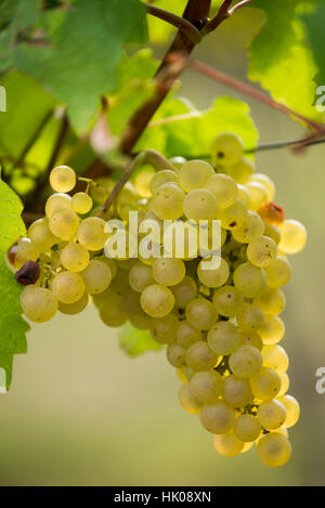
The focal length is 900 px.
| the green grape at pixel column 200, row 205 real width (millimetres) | 13 |
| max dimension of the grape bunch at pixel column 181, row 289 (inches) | 5.2 |
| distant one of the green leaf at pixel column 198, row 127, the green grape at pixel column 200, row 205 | green leaf |
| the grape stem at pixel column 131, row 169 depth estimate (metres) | 0.364 |
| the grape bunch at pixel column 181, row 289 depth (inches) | 13.9 |
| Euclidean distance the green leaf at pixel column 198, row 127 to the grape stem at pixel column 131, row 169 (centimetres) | 10.4 |
